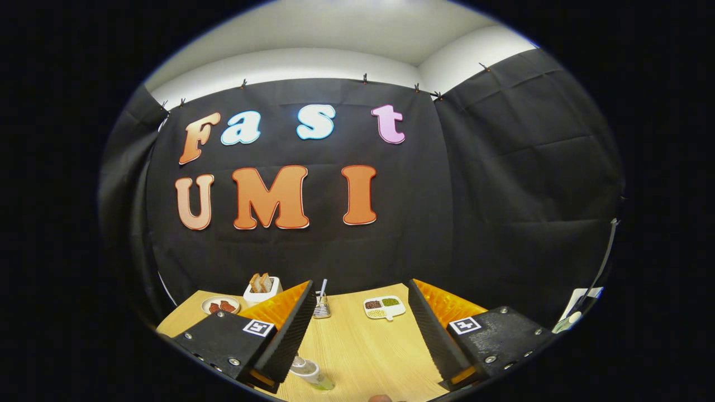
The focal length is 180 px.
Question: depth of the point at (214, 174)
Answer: Approximately 650 mm.

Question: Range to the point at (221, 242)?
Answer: Approximately 656 mm.

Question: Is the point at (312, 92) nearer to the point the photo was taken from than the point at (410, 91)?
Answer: Yep.

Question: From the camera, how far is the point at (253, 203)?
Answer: Approximately 690 mm.

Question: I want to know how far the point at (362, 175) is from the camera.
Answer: Approximately 816 mm.

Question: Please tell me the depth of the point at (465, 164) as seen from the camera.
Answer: Approximately 883 mm.

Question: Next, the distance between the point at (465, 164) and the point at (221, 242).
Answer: Approximately 1340 mm.

